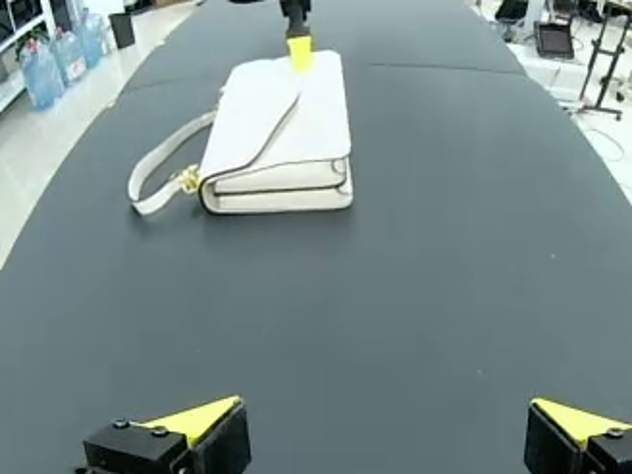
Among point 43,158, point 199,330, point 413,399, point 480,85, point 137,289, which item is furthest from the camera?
point 43,158

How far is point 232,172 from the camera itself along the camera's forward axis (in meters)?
0.345

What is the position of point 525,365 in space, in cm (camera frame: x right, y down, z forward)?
(14.6, 9.0, 25.0)

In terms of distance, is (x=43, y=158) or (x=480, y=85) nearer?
(x=480, y=85)

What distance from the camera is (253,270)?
0.330m

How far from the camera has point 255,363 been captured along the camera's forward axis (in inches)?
10.75

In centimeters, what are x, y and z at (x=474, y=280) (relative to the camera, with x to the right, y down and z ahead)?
(12.5, 3.4, 30.5)

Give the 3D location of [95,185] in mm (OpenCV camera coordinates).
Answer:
(-267, -64, 437)

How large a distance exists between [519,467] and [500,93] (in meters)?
0.501

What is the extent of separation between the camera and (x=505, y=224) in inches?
13.53

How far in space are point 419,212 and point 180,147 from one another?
11.57 inches

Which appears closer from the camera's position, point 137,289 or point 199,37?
point 137,289

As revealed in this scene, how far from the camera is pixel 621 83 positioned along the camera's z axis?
6.976 feet

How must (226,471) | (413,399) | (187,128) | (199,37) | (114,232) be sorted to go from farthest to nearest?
(199,37)
(187,128)
(114,232)
(413,399)
(226,471)

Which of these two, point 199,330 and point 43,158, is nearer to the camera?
point 199,330

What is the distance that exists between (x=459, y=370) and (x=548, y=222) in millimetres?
185

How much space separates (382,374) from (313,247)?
12.5cm

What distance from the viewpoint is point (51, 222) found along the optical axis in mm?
403

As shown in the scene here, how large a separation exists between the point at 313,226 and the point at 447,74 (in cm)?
37.4

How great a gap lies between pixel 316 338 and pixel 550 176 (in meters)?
0.308

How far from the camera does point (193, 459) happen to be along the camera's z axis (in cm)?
7.4

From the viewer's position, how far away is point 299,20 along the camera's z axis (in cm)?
42.9

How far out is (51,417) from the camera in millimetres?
249
